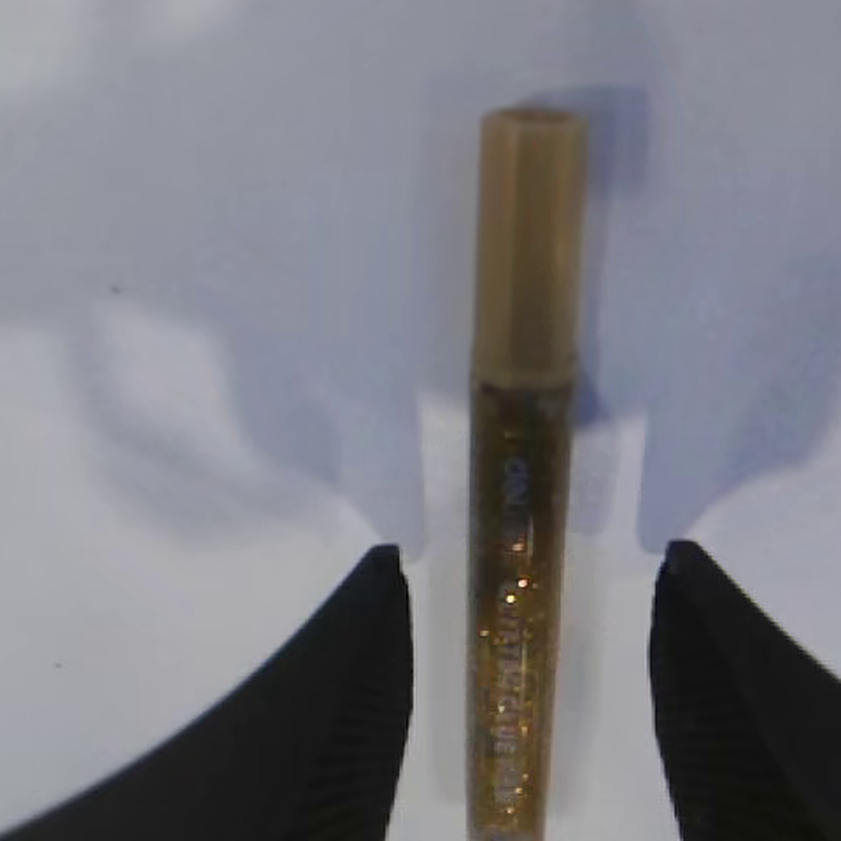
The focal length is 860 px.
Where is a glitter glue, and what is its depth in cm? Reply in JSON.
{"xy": [519, 528], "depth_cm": 12.1}
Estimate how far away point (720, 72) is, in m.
0.105
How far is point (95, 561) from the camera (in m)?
0.142
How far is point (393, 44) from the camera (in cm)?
10.4
